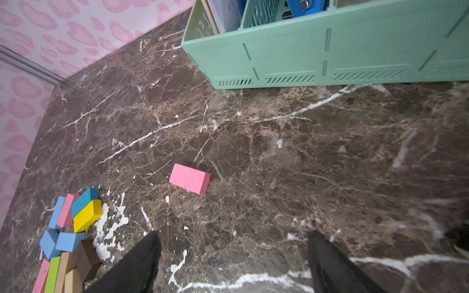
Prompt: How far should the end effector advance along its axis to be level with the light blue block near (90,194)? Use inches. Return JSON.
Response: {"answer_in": 7.4}

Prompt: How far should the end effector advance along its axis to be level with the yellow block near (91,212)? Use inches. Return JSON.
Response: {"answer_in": 6.3}

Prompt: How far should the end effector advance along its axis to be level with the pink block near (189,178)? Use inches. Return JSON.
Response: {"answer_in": 5.1}

